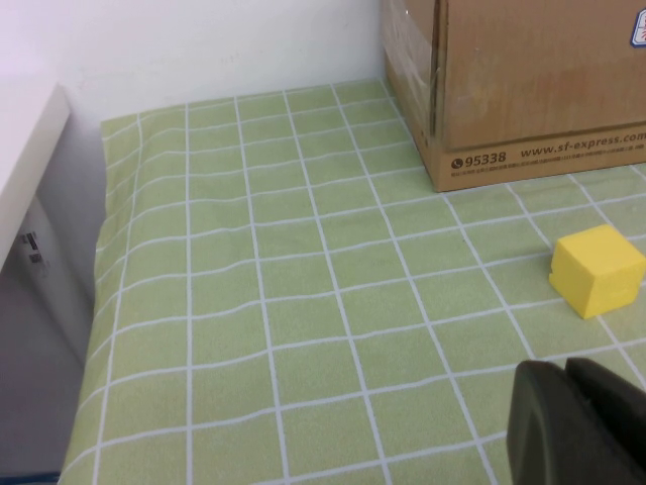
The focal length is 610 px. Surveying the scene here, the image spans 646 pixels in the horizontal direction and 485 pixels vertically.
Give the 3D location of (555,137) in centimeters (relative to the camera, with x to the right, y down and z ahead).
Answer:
(16.9, -8.1, 43.8)

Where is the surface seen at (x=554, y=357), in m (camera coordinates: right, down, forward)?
(0.132, 0.060, 0.344)

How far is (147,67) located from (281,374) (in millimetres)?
375

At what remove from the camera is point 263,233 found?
1.458 feet

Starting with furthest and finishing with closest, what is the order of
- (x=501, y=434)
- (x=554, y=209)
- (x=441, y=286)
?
(x=554, y=209)
(x=441, y=286)
(x=501, y=434)

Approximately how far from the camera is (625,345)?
1.137 feet

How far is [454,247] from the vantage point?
419 mm

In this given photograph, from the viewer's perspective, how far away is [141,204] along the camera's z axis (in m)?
0.486

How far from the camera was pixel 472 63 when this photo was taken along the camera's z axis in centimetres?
38.8

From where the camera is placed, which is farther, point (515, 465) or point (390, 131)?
point (390, 131)

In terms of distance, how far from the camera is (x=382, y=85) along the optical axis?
23.84 inches

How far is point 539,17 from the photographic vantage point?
373 millimetres

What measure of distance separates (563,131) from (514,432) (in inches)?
14.58

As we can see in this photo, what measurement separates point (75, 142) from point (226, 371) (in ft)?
1.272

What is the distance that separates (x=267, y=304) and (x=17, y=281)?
43.9 centimetres

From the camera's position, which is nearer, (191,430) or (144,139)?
(191,430)

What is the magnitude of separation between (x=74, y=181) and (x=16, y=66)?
132 mm

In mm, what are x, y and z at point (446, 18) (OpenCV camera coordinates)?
(76, -139, 368)

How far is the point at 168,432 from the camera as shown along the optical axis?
0.325 m

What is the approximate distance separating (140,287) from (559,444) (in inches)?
14.36

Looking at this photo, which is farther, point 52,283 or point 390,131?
point 52,283

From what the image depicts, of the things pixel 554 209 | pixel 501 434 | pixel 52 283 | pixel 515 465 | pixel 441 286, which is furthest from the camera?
pixel 52 283

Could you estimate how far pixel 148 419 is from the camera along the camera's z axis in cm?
33.2
